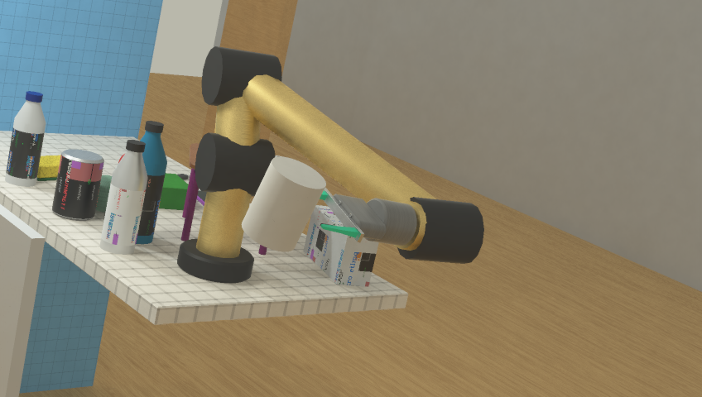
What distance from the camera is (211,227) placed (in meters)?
2.029

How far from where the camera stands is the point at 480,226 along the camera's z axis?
1903 millimetres

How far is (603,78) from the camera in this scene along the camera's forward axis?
218.93 inches

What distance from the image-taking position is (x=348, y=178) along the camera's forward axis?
1.942m

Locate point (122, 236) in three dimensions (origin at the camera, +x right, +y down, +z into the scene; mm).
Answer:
(-371, 61, 2047)

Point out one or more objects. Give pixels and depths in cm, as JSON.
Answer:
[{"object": "can", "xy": [78, 184], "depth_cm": 215.8}, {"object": "box", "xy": [338, 251], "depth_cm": 215.5}]

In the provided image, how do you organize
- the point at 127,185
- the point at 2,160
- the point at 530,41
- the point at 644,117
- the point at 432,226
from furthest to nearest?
the point at 530,41 > the point at 644,117 > the point at 2,160 > the point at 127,185 > the point at 432,226

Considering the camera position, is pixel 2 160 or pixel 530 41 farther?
pixel 530 41

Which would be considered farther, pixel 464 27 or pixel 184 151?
pixel 464 27

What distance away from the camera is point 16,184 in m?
2.305

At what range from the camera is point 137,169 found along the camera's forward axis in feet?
6.662

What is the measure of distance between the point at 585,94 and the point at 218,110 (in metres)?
3.833

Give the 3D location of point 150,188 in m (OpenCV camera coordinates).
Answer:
(-0.335, -0.016, 2.107)

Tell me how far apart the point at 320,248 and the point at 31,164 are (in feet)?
1.824

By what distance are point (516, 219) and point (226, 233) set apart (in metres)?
3.830

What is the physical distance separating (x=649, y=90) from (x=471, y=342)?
1923 millimetres

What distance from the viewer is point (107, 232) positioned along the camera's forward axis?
2.051 meters

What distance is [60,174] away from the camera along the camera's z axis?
2166 mm
